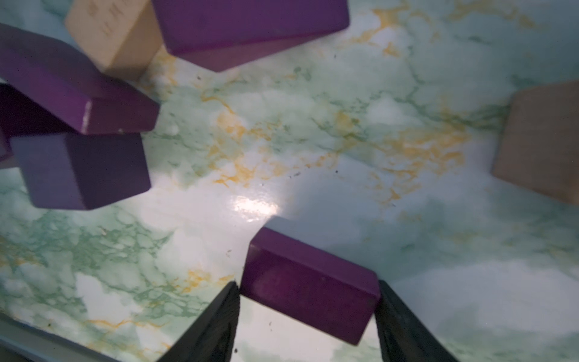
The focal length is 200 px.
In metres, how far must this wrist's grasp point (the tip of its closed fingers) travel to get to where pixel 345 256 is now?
0.026

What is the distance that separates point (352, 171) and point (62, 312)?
229mm

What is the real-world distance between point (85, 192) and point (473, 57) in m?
0.159

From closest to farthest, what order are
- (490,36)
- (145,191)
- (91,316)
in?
(490,36) < (145,191) < (91,316)

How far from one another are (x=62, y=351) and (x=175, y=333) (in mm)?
105

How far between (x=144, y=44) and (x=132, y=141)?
41 millimetres

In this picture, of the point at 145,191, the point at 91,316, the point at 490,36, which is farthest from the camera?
the point at 91,316

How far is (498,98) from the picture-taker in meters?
0.075

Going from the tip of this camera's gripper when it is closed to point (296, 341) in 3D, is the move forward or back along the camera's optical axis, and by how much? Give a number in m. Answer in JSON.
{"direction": "forward", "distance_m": 0.021}

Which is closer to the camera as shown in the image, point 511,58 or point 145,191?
point 511,58

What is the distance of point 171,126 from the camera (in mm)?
101

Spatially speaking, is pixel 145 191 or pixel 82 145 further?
pixel 145 191

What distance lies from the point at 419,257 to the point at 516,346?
6.0cm

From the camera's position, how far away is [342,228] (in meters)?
0.097

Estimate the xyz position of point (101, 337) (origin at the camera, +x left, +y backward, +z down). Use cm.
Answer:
(14.5, -14.7, 10.8)

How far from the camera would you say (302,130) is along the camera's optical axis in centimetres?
9.0

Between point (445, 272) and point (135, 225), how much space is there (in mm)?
167

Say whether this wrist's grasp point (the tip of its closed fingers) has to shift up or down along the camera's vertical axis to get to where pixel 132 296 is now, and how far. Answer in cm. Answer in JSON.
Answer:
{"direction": "down", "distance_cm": 2.3}

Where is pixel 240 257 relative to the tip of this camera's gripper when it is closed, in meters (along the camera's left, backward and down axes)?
(0.034, -0.016, -0.009)

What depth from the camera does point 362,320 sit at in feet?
0.284

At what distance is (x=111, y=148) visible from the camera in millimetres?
90

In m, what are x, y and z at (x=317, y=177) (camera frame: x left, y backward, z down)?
(-0.008, -0.094, 0.000)

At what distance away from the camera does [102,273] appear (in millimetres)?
135

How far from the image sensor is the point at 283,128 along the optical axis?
0.092 metres

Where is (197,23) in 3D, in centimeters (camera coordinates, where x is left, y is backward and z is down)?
(3.5, -6.7, -4.8)

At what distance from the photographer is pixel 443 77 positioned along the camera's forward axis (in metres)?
0.077
